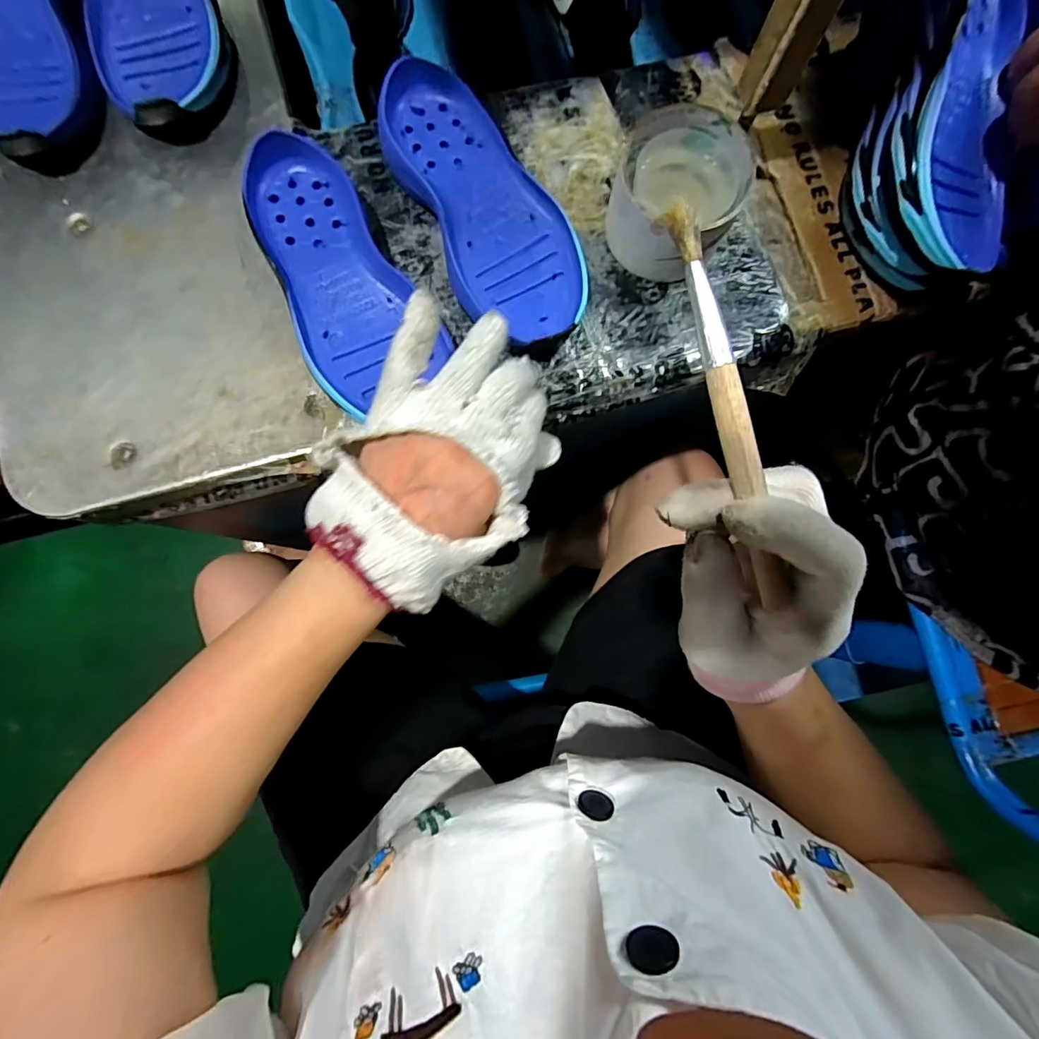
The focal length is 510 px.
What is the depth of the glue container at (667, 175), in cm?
32.7
